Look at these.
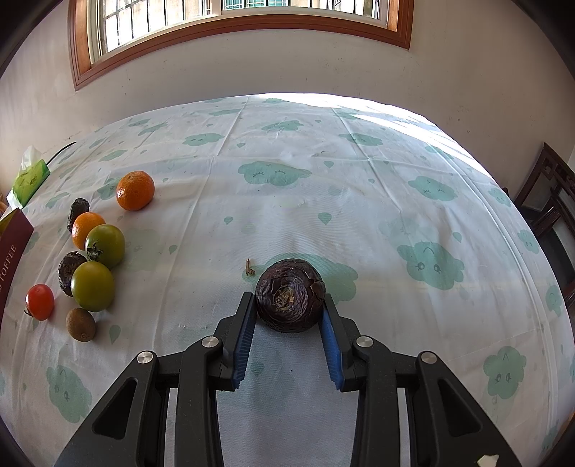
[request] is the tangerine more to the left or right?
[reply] Left.
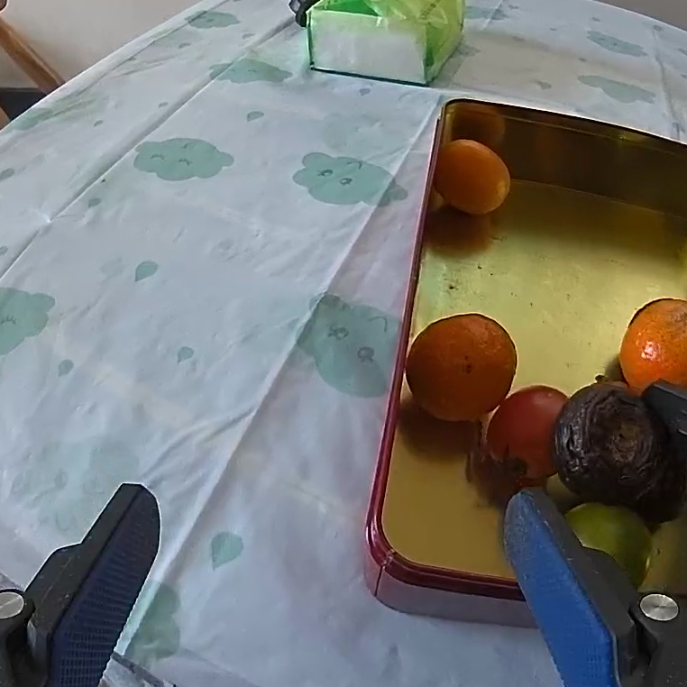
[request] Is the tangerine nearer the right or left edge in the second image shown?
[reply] Right.
